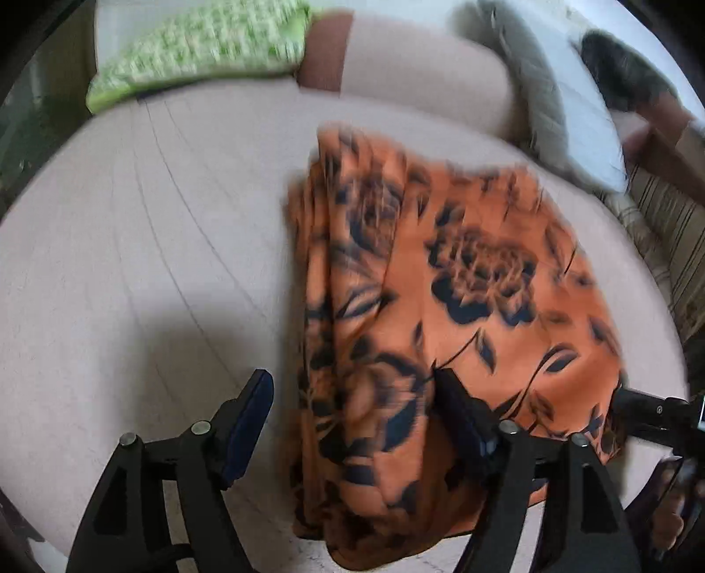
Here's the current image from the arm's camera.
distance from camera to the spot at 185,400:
11.9cm.
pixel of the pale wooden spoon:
Not in frame.
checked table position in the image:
No checked table in view.
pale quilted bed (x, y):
132,265
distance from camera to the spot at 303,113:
33.3cm.
